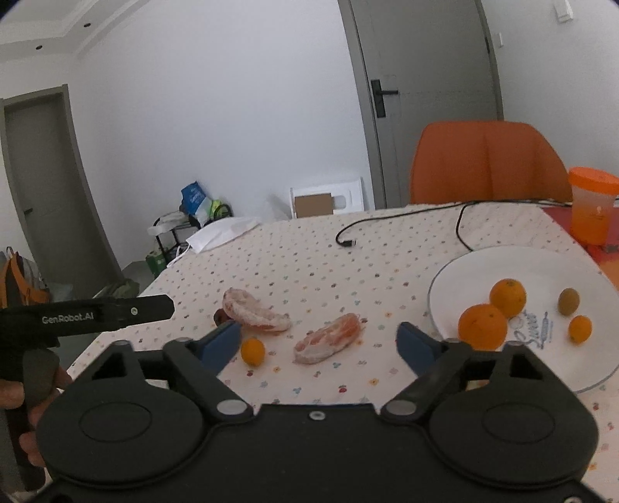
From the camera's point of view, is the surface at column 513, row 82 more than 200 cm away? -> no
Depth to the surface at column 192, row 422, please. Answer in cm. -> It's about 4.8 cm away.
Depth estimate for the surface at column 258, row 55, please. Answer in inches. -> Roughly 56.9 in.
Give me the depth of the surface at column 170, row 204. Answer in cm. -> About 205.4 cm.
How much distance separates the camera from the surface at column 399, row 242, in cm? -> The depth is 42.2 cm.
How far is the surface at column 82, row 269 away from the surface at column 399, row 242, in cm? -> Just about 263.8 cm.
